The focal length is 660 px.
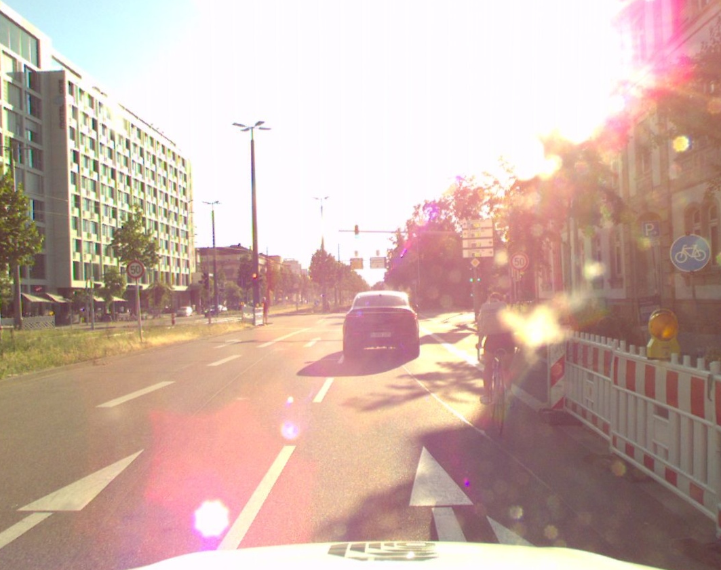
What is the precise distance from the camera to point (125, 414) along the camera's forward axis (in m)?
9.02

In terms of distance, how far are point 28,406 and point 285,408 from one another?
393cm

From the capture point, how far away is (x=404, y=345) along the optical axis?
17.1 meters

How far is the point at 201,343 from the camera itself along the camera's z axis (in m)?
24.1

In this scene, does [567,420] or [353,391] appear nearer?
[567,420]

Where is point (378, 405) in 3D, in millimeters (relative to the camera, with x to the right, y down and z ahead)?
(273, 1700, 9329)

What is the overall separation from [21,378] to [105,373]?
1.75m

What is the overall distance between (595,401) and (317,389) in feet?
18.1

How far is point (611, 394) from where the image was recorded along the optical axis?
5.90 m

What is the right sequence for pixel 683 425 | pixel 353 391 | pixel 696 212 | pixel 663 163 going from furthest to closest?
pixel 663 163 > pixel 696 212 > pixel 353 391 > pixel 683 425

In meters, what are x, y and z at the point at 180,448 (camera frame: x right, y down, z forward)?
(-1.86, 1.67, 6.84)

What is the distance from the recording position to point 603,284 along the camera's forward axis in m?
28.5

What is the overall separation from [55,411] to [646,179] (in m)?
21.0

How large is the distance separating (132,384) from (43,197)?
3026 inches

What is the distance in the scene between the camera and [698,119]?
29.9 feet

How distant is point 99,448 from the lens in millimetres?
6964

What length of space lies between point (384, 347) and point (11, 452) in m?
11.3

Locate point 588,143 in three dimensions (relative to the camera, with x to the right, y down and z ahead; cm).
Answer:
(684, -415, 1956)

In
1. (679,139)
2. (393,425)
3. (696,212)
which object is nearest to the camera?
(393,425)

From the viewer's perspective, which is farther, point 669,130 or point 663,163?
point 663,163

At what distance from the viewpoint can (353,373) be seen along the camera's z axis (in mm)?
13420

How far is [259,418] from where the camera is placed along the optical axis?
8618 millimetres

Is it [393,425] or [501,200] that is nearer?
[393,425]
